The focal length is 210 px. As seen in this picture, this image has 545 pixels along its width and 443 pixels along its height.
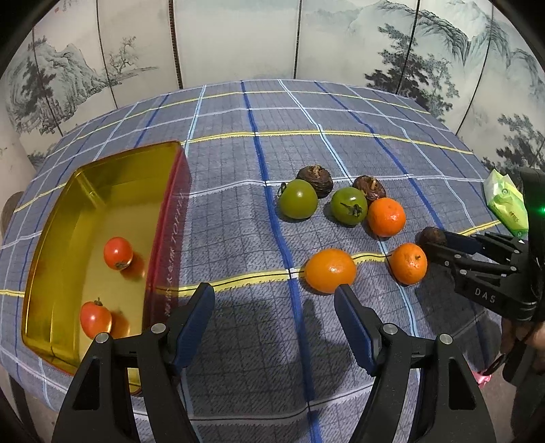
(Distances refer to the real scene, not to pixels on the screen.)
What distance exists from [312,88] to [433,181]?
0.380 meters

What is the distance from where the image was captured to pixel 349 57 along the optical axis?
62.6 centimetres

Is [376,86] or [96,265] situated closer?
[96,265]

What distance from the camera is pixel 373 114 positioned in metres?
0.383

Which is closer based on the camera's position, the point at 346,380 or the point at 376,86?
the point at 346,380

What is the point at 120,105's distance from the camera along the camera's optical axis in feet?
2.462

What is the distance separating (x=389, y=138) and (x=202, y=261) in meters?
0.372

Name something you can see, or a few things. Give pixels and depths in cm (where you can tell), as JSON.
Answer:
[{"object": "painted folding screen", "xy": [273, 44]}, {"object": "gold tin tray", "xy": [102, 191], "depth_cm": 21.7}]

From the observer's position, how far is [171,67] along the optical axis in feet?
1.961

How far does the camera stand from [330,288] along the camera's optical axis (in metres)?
0.147

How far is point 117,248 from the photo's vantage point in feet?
0.483

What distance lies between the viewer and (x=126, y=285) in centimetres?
15.6

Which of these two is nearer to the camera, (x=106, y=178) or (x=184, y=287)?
(x=184, y=287)

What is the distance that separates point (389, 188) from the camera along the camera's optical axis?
0.239m

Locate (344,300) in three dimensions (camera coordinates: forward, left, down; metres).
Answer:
(0.096, -0.036, 0.035)

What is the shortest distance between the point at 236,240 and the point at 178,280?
63mm

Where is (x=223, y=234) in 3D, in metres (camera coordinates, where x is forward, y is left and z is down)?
(0.189, 0.045, 0.004)

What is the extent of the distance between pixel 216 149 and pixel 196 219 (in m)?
0.123
